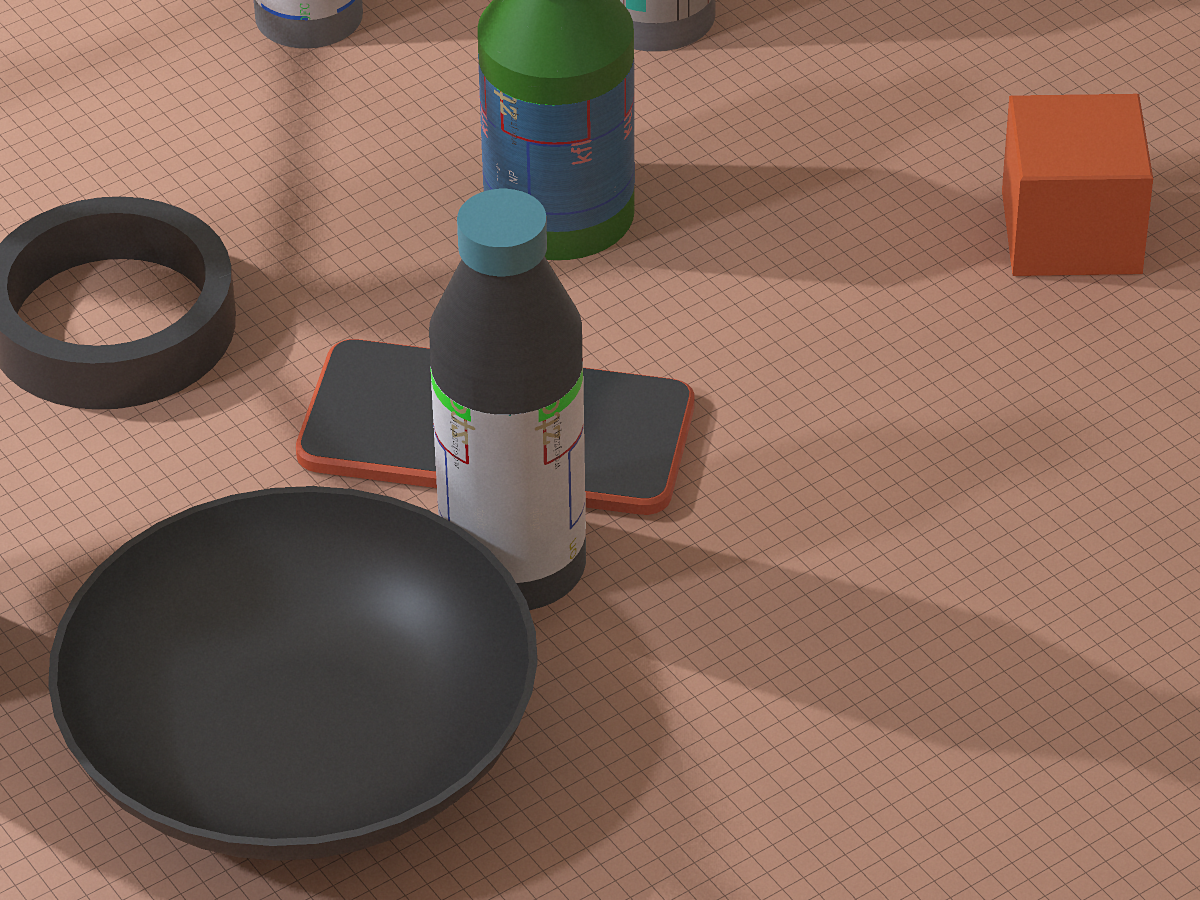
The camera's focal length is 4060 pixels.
the bottle @ (511, 398) / the bowl @ (293, 671) distance = 0.13m
the point at (365, 445) / the block @ (1076, 184) distance = 0.29m
the point at (169, 825) / the point at (1054, 262) distance = 0.45m
the point at (602, 104) / the point at (819, 692) distance = 0.26m
